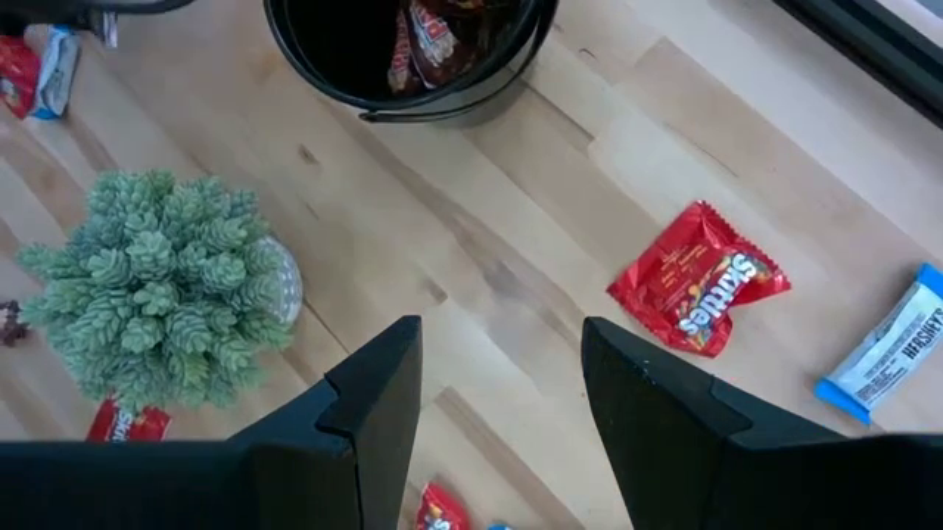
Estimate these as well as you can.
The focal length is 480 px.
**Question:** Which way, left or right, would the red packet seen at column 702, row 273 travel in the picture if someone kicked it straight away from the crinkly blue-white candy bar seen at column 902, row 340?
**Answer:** Left.

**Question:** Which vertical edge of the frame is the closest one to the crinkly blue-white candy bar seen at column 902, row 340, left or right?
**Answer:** Right.

